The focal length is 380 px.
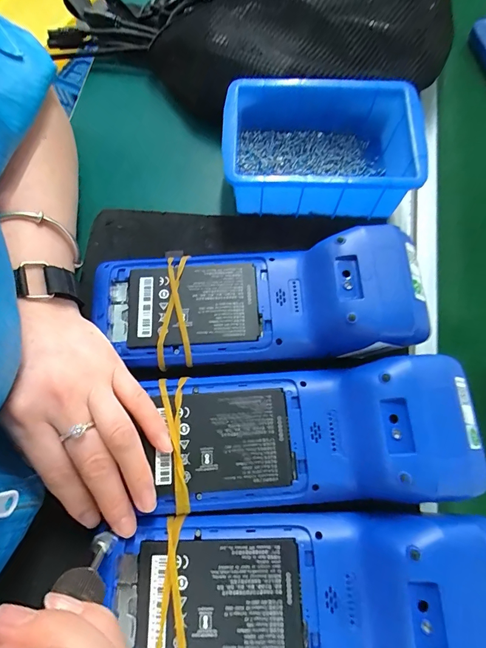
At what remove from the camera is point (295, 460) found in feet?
0.76

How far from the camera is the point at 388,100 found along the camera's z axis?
11.84 inches

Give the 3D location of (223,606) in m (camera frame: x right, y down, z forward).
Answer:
(-0.011, 0.156, 0.208)

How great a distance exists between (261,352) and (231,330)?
0.083 feet

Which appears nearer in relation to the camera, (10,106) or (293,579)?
(293,579)

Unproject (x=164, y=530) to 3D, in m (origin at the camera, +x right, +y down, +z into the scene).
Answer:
(-0.047, 0.123, 0.224)

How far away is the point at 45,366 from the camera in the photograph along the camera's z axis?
8.11 inches

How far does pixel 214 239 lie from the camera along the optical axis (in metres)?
0.31

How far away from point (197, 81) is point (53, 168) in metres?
0.15

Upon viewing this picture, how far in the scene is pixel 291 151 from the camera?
327 millimetres

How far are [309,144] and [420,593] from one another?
12.72 inches

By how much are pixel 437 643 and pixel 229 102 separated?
0.35 metres

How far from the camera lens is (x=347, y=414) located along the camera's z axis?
0.758 feet

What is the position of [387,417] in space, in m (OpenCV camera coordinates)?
(0.082, 0.053, 0.213)

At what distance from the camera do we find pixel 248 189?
10.89 inches

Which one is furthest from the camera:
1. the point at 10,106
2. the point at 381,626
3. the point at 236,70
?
the point at 236,70

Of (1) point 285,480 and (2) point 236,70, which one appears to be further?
(2) point 236,70

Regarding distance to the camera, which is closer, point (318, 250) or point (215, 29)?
point (318, 250)

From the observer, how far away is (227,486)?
228mm

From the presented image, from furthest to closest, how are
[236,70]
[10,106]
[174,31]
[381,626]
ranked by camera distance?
[174,31] → [236,70] → [10,106] → [381,626]

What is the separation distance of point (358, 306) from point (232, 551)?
0.16 m

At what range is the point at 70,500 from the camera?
211 millimetres

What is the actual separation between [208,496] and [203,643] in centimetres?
7.2
